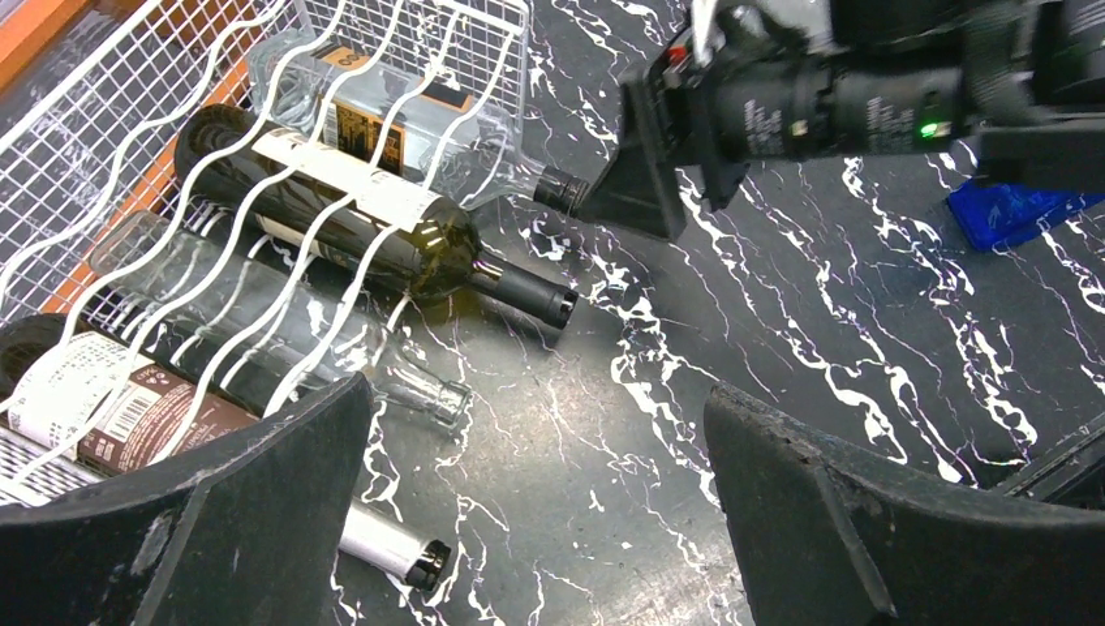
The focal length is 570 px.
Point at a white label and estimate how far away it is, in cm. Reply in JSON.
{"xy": [392, 198], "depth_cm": 37.0}
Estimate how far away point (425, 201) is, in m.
0.377
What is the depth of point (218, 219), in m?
0.429
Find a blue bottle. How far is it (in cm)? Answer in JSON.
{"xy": [1006, 214], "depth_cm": 46.2}
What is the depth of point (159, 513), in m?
0.068
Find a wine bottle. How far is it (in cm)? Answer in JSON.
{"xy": [63, 398], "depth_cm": 30.7}
